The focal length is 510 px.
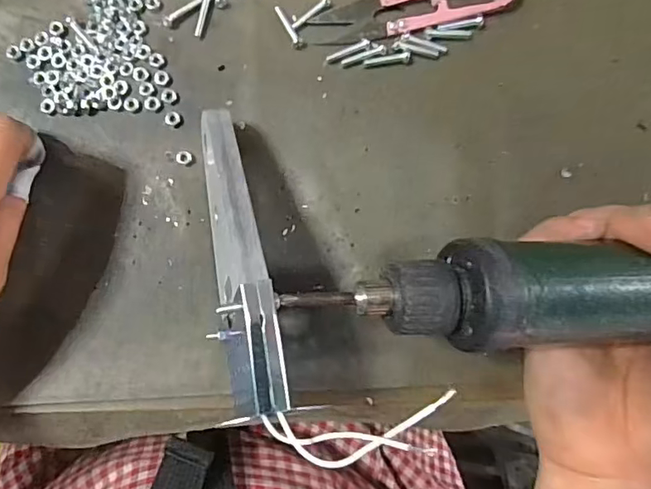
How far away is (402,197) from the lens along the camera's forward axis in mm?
260

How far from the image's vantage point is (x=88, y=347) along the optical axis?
0.748 feet

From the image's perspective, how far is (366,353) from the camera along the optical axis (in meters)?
0.252

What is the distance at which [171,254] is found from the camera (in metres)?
0.239

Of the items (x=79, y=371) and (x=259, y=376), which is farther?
(x=79, y=371)

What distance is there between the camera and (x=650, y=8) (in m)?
0.292

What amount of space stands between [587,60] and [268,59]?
6.39 inches

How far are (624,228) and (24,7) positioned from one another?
0.283 metres

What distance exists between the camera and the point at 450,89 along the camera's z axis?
0.269 metres

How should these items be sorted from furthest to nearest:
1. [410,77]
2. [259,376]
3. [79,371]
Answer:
[410,77] > [79,371] > [259,376]

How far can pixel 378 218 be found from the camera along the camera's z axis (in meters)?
0.257

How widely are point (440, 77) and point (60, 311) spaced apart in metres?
0.218

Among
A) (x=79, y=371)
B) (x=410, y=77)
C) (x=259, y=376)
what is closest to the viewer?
(x=259, y=376)

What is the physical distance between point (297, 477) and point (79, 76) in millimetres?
252

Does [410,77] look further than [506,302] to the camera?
Yes

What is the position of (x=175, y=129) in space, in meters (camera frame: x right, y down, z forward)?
(-0.074, -0.056, 0.242)

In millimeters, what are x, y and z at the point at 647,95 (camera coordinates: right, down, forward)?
(160, -75, 288)

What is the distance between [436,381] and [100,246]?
0.174 metres

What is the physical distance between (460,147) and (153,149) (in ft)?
0.499

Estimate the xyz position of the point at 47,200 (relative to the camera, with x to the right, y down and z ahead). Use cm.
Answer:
(-13.4, -2.1, 22.9)

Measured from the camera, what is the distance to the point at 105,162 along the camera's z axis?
237 mm

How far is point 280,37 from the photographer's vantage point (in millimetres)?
255

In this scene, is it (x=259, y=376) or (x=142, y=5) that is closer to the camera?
(x=259, y=376)
